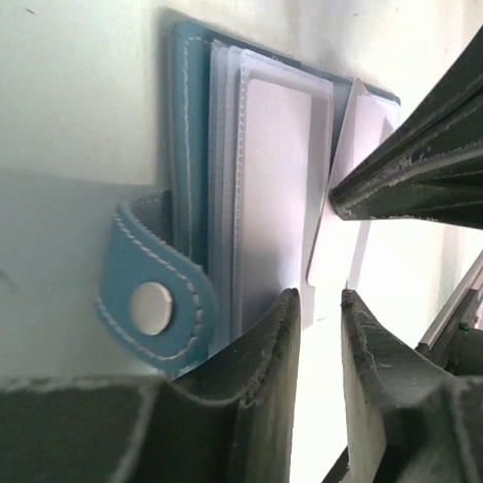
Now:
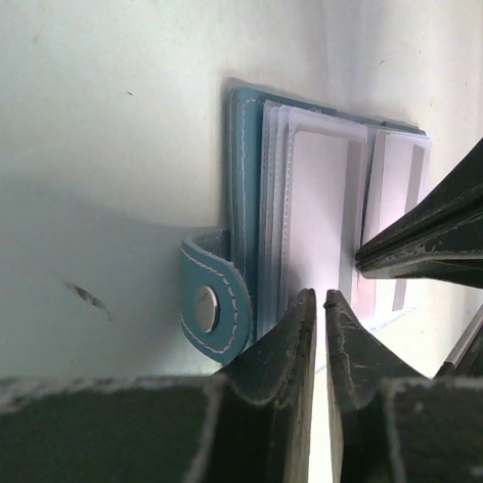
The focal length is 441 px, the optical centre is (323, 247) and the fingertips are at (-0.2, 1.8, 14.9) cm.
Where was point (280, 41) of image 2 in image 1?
out of view
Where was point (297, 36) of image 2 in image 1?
out of view
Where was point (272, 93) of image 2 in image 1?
[222, 33]
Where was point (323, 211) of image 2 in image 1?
[284, 175]
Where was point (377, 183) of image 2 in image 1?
[346, 149]
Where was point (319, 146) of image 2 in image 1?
[278, 99]
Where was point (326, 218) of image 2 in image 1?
[288, 184]
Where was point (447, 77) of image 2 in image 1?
[426, 42]
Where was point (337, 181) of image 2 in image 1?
[299, 142]
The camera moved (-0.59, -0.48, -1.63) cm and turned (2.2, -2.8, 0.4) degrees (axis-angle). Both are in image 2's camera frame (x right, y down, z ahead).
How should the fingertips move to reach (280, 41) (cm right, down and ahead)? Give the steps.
Same point in image 1: out of view, so can't triangulate
Estimated depth ~ 14.5 cm
Right of the camera = (x - centre x) * depth / focal length = (280 - 323) * 14.5 / 441 = -1.4 cm
Down from the camera = (y - centre y) * depth / focal length = (41 - 247) * 14.5 / 441 = -6.8 cm
From the fingertips = (right, down, depth) - fingertips = (-1.4, -6.8, 14.5) - (-0.2, 1.8, 14.9) = (-1.2, -8.6, -0.4) cm
Would closing now pinch that exact spot? no
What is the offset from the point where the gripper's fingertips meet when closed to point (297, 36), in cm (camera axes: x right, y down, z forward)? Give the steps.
Same point in image 1: out of view, so can't triangulate
Estimated depth ~ 15.2 cm
Right of the camera = (x - centre x) * depth / focal length = (297 - 323) * 15.2 / 441 = -0.9 cm
Down from the camera = (y - centre y) * depth / focal length = (36 - 247) * 15.2 / 441 = -7.3 cm
From the fingertips = (right, down, depth) - fingertips = (-0.9, -7.3, 15.2) - (-0.2, 1.8, 14.9) = (-0.7, -9.1, 0.3) cm
Would closing now pinch that exact spot? no
